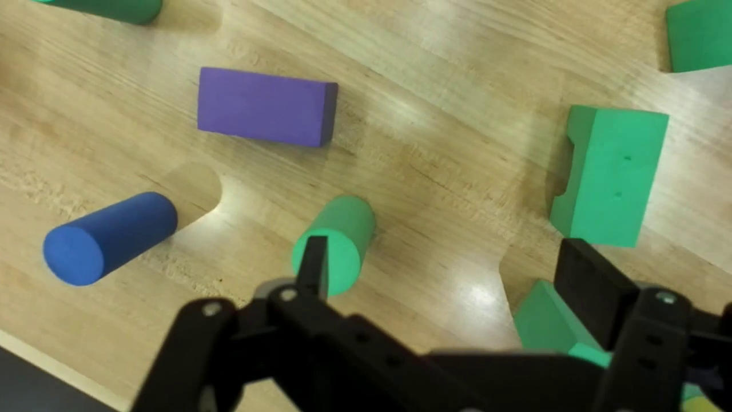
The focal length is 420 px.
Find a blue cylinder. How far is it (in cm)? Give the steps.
Pixel: (114, 234)
Opposite edges: (100, 209), (122, 265)
Size in pixels = √((122 − 100)² + (265 − 209)²) = 60 px
Actual size ≈ 3.8 cm
Distance = focal length × actual size / size in pixels = 420 × 3.8 / 60 = 26.6 cm
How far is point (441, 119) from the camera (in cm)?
26.8
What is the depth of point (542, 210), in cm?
27.6
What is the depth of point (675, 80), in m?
0.244
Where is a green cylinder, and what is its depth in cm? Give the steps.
Pixel: (346, 245)
Opposite edges: (311, 224), (363, 259)
Size in pixels = √((363 − 311)² + (259 − 224)²) = 63 px
Actual size ≈ 3.6 cm
Distance = focal length × actual size / size in pixels = 420 × 3.6 / 63 = 24.0 cm
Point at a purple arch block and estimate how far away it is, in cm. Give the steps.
Pixel: (260, 105)
Opposite edges: (261, 139), (270, 74)
Size in pixels = √((270 − 261)² + (139 − 74)²) = 66 px
Actual size ≈ 3.7 cm
Distance = focal length × actual size / size in pixels = 420 × 3.7 / 66 = 23.5 cm
